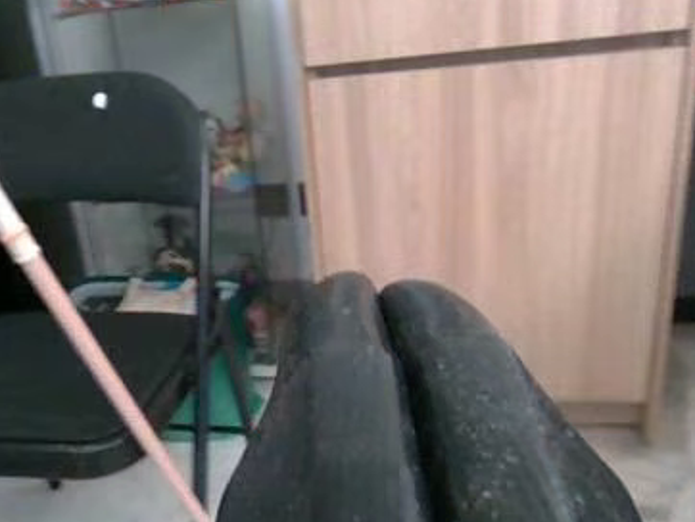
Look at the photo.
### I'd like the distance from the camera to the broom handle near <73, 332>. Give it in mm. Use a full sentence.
Along the camera's viewing axis, the broom handle near <73, 332> is 727 mm out.

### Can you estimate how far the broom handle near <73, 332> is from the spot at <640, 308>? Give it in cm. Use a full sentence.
A straight line from the spot at <640, 308> to the broom handle near <73, 332> would be 95.2 cm long.

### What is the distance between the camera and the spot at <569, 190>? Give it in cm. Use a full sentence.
The spot at <569, 190> is at a depth of 126.7 cm.

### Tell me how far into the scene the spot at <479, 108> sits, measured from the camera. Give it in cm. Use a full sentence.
The distance between the lens and the spot at <479, 108> is 123.1 cm.

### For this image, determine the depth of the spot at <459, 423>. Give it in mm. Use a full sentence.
Seen from the camera, the spot at <459, 423> lies at a depth of 67 mm.

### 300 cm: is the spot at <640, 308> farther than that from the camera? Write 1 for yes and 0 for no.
0

